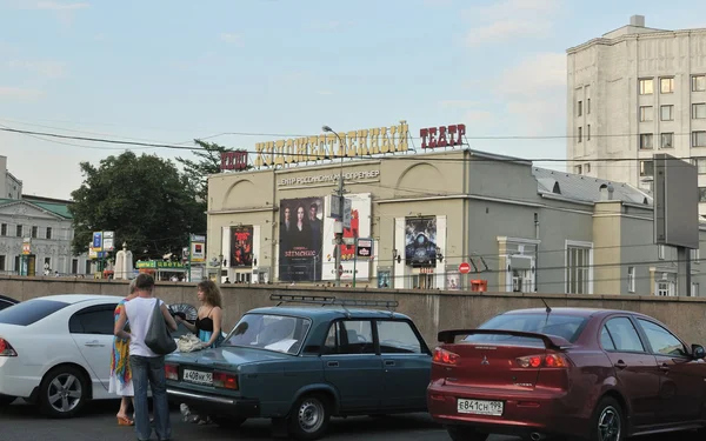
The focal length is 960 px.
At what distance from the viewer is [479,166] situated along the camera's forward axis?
6481cm

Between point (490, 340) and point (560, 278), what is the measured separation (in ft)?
199

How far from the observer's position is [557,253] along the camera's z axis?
227 feet

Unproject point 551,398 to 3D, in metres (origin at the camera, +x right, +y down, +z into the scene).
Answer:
(1.91, 1.71, 9.29)

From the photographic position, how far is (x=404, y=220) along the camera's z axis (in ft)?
219

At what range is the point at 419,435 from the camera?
1194cm

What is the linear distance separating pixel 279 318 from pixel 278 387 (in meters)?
1.23

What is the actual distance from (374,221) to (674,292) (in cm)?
2637

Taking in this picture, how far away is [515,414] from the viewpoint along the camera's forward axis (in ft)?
30.8

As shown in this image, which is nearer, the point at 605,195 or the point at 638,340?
the point at 638,340

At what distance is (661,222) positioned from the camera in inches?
1084

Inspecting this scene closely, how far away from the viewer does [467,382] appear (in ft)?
32.5

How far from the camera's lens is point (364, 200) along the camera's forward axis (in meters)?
69.3

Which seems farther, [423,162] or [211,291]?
[423,162]

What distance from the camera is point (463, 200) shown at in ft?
209

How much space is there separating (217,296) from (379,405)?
2604 mm

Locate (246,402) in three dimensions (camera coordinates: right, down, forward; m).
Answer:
(-1.14, 1.95, 10.30)

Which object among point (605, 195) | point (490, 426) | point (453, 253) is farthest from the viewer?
point (605, 195)

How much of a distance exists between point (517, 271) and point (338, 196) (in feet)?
64.6

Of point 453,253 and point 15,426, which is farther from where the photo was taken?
point 453,253

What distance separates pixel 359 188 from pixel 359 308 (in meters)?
57.8

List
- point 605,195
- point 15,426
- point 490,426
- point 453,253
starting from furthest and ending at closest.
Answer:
point 605,195 > point 453,253 > point 15,426 > point 490,426

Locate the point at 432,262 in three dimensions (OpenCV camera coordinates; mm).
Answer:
(5331, 2843, 64625)
